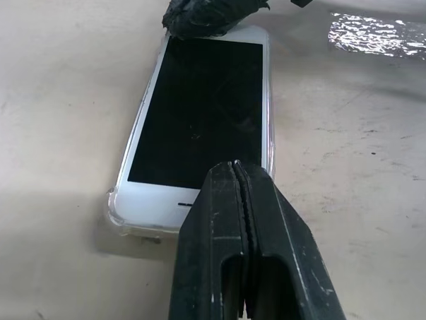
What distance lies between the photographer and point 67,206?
10.7 cm

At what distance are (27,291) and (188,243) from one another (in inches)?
2.61

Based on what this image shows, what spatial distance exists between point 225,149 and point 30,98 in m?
0.103

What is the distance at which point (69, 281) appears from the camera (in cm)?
9.2

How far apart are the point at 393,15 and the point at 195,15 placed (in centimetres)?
15.5

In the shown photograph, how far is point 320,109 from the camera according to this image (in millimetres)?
142

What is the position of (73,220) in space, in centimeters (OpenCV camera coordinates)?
(-5.2, 2.3, 10.3)

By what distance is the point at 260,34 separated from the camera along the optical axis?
0.169m

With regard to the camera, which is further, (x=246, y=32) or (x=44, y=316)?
(x=246, y=32)

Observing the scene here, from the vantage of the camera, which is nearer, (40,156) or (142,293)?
(142,293)

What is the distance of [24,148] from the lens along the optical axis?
12.1 cm

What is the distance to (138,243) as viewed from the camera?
0.099 m

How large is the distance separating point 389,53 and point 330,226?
130 mm

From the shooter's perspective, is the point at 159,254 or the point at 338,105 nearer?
the point at 159,254

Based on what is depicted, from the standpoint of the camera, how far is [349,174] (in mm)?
120

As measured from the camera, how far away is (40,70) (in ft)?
0.492

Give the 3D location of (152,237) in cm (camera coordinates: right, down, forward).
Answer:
(-2.2, 2.8, 10.1)
